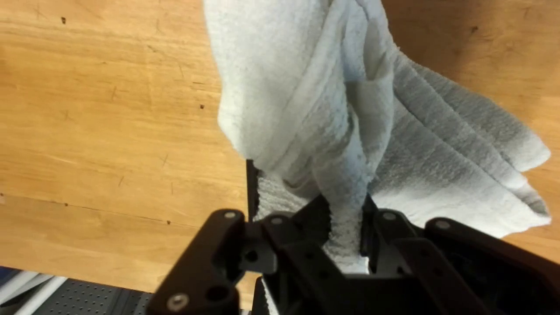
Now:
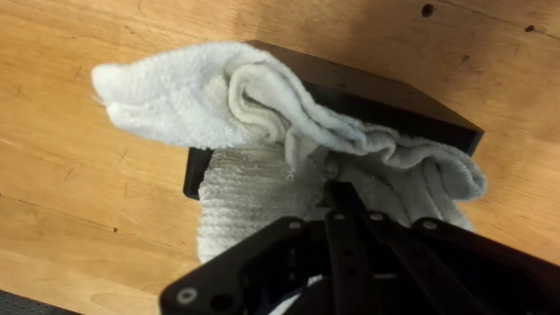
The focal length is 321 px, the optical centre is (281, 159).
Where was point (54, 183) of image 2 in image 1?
[110, 190]
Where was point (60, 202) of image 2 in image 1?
[118, 205]
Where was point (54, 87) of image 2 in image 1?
[96, 108]
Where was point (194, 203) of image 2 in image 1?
[233, 192]
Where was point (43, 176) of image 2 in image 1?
[100, 185]
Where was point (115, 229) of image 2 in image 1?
[168, 222]
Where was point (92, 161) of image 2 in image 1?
[139, 167]
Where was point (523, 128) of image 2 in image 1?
[538, 88]
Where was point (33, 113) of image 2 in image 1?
[81, 133]
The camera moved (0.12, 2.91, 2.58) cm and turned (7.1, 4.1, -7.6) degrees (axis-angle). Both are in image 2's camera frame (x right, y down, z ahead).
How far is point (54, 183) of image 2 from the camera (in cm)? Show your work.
Same point in image 1: (110, 190)
Lens distortion: small
Corrected for the turn = (110, 190) rotated by (-7.1, -4.1, 7.6) degrees = (71, 207)
Shift in y = 207 - 183 = 24 px
Pixels from centre = 207 - 159 = 48 px
Depth = (focal length * move down - pixels from centre * move ahead) / shift = (321 * 2.91 - 48 * 2.58) / 24 = (934.11 - 123.84) / 24 = 810.27 / 24 = 33.8 cm
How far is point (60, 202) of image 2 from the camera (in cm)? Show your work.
Same point in image 1: (118, 205)
Lens distortion: small
Corrected for the turn = (118, 205) rotated by (-7.1, -4.1, 7.6) degrees = (76, 224)
Shift in y = 224 - 202 = 22 px
Pixels from centre = 224 - 159 = 65 px
Depth = (focal length * move down - pixels from centre * move ahead) / shift = (321 * 2.91 - 65 * 2.58) / 22 = (934.11 - 167.7) / 22 = 766.41 / 22 = 34.8 cm
